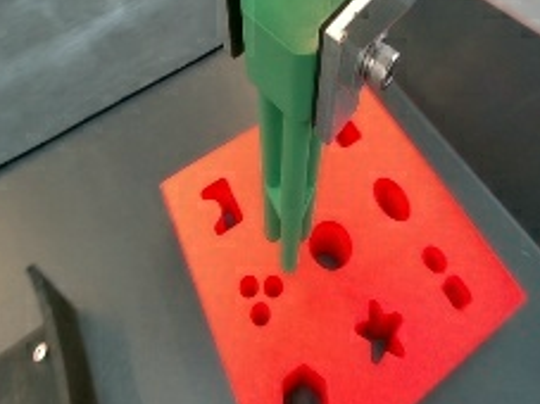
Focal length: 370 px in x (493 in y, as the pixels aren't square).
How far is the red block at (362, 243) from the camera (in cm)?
30.0
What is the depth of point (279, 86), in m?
0.127
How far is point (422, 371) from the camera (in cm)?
26.9
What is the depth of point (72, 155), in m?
0.432
